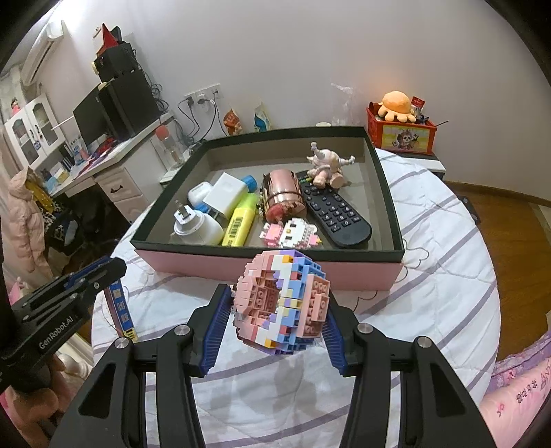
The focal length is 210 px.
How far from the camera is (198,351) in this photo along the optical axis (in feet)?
0.216

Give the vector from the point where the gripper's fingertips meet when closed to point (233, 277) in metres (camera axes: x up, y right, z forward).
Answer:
(-0.004, -0.039, 0.079)

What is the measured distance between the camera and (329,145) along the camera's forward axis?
1.003ft

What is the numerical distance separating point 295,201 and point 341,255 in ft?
0.283

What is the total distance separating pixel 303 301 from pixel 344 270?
0.085m

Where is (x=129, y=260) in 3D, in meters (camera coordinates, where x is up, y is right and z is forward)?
(-0.036, -0.216, 0.271)

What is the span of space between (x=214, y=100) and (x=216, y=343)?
1.267 m

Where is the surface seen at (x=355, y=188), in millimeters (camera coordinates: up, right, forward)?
(64, 113, 265)

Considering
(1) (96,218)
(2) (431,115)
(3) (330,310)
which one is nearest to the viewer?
(3) (330,310)

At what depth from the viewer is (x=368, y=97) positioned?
0.841 metres

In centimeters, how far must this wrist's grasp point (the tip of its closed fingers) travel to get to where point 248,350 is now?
7.8

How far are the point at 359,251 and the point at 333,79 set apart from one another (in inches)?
42.17

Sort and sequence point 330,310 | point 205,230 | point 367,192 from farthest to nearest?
1. point 367,192
2. point 205,230
3. point 330,310

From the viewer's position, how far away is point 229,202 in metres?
0.259

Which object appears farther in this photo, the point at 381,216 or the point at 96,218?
the point at 96,218

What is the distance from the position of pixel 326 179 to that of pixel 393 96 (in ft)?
2.830

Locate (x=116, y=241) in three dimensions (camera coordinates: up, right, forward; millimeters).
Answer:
(-39, -1320, 1457)

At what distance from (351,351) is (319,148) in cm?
31.1

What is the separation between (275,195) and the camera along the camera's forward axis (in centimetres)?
22.0

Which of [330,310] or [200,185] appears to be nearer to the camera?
[330,310]

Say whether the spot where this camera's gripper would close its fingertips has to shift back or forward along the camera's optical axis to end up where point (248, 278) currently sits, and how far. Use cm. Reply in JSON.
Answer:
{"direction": "back", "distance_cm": 2.1}

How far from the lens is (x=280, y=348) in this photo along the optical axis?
0.081 meters

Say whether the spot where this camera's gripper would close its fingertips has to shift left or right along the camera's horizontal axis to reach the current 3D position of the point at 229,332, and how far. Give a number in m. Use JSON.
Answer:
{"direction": "left", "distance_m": 0.041}

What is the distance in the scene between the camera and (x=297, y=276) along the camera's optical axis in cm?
9.2

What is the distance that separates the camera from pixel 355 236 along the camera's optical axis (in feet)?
0.645

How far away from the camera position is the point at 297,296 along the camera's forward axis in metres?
0.086

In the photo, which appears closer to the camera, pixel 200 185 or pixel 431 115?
pixel 200 185
